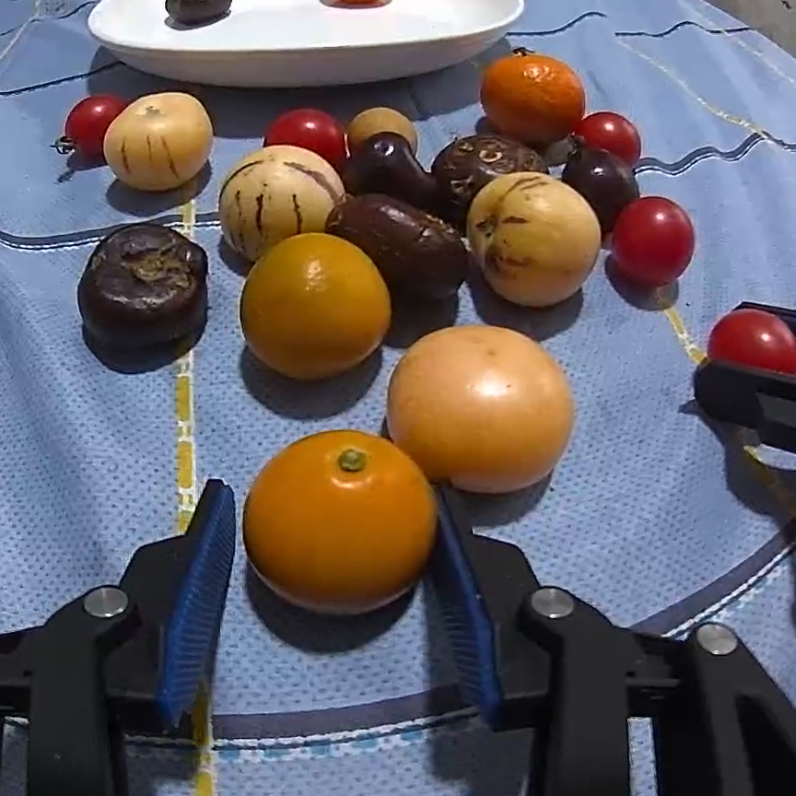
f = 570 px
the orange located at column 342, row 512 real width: 36 mm.
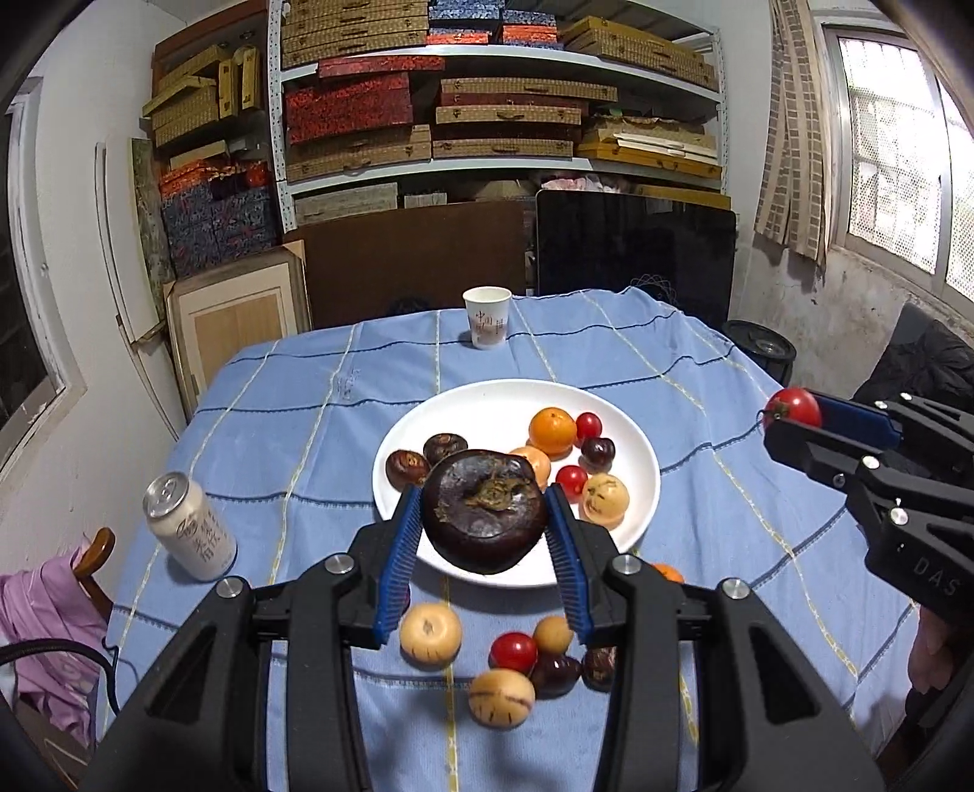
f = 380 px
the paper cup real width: 58 mm.
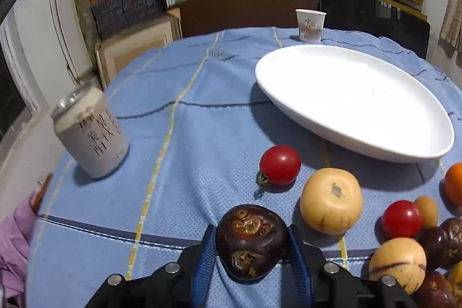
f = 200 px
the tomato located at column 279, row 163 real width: 29 mm.
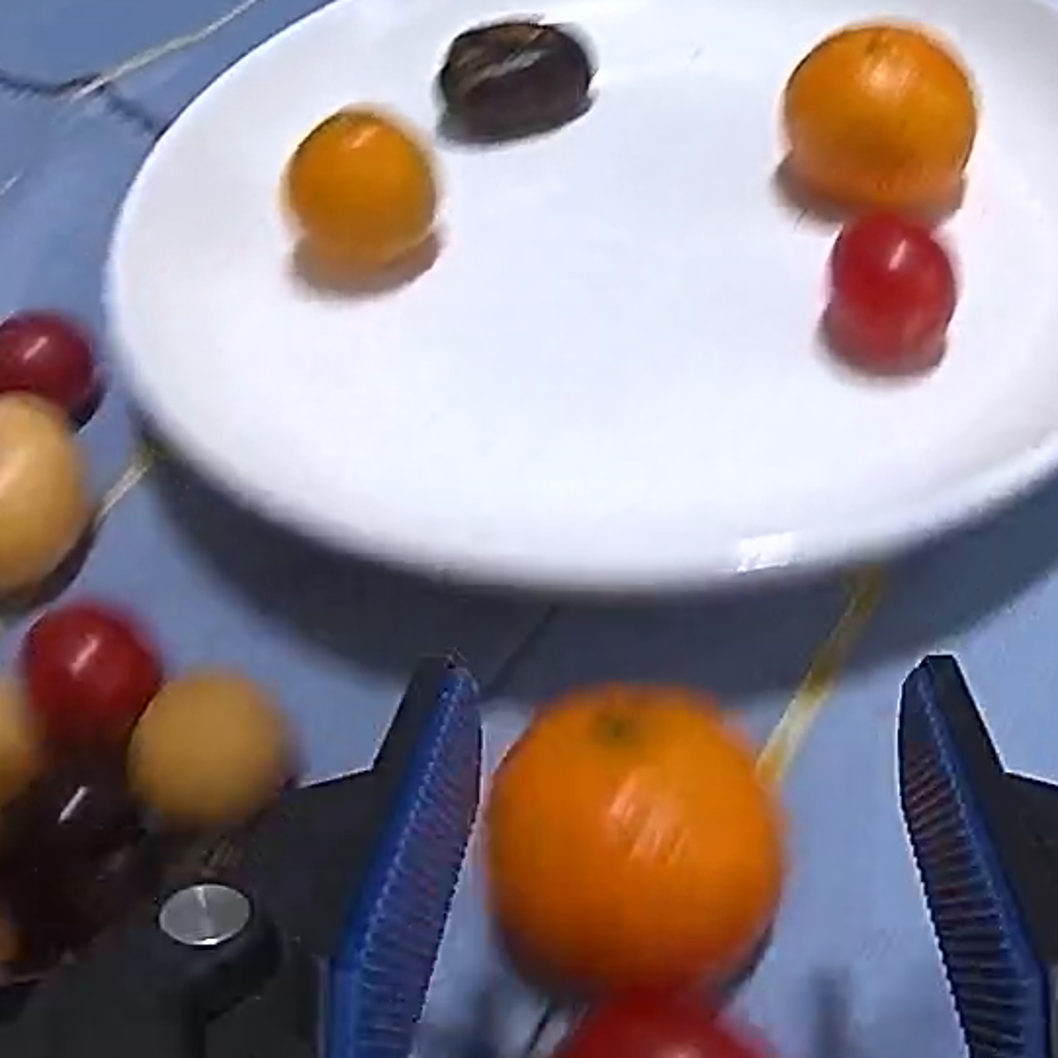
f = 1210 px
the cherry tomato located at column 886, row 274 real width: 25 mm.
